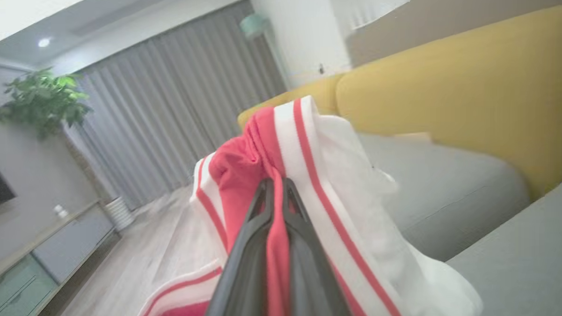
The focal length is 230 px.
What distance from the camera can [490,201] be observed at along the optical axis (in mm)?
585

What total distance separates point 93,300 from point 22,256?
55.6 centimetres

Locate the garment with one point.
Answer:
[251,174]

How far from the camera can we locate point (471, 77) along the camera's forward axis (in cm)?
69.7

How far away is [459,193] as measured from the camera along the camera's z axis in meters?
0.596

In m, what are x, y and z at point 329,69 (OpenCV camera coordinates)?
(0.448, -0.830, 2.163)

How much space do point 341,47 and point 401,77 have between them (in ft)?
3.215

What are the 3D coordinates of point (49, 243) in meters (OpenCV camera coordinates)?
(-1.773, 0.652, 1.604)

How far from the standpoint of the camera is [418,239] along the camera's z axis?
1.808ft

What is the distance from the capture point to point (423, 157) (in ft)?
2.625

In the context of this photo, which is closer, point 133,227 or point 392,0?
point 392,0

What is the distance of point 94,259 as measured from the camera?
221.9 centimetres

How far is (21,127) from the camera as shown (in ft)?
7.335

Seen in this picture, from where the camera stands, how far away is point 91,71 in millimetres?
3060

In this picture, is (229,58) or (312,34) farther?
(229,58)

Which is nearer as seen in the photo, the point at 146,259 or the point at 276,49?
the point at 146,259

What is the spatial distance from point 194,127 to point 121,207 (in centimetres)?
149.3

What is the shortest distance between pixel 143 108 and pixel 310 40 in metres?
2.575
